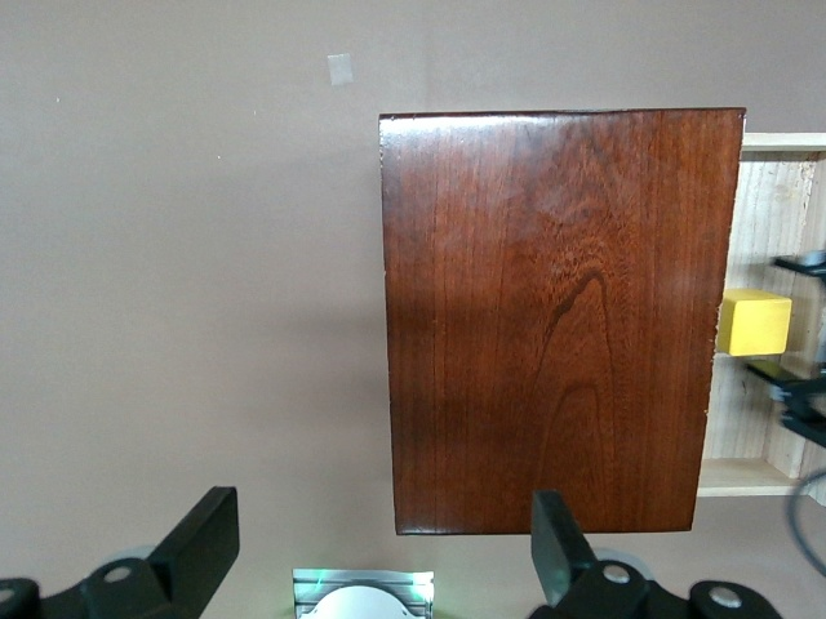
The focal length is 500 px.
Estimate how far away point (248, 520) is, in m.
0.672
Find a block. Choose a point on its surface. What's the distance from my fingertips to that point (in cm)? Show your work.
Where the fingertips would meet: at (385, 504), depth: about 16.4 cm
Block: at (755, 316), depth: about 42.2 cm
Forward = object depth - fingertip depth = 42.2 - 16.4 = 25.8 cm
Right of the fingertips: about 29.8 cm
Down from the fingertips: about -6.1 cm
Straight-line distance = sqrt(forward^2 + right^2 + down^2) = sqrt(25.8^2 + 29.8^2 + (-6.1)^2) = 39.9 cm
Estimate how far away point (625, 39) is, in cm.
52.3
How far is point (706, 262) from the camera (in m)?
0.371
